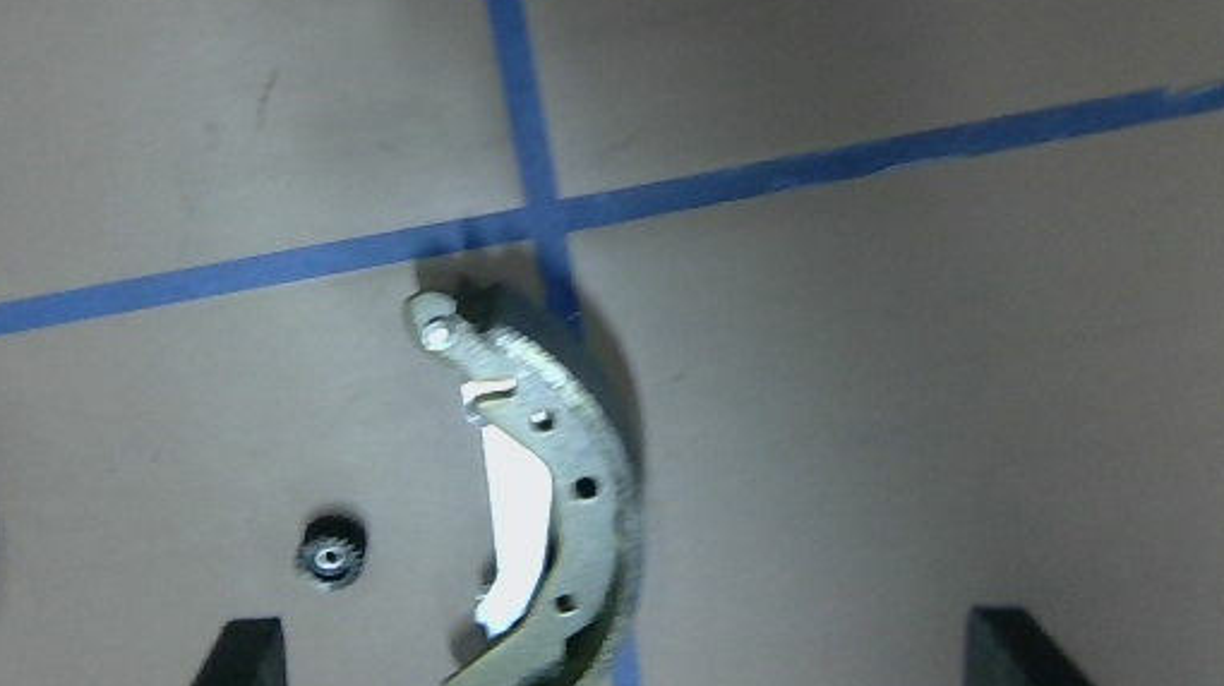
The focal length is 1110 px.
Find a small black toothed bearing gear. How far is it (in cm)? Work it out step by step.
Position in the image: (330, 557)
Opposite edges: (331, 516), (331, 588)
Size in pixels = 588 - 516 = 72 px
True size ~ 2.3 cm
Depth = focal length * true size / size in pixels = 1110 * 2.3 / 72 = 35.5 cm
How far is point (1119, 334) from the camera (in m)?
0.341
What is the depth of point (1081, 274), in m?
0.334
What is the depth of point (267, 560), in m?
0.359
